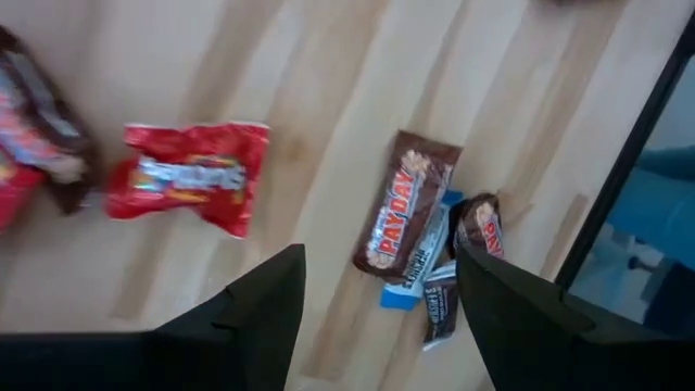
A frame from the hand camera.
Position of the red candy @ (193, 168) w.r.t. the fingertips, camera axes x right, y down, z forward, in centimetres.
(-9.5, -3.5, 7.9)

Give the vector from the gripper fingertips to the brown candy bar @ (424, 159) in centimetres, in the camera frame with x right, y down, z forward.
(3.8, -4.5, 12.2)

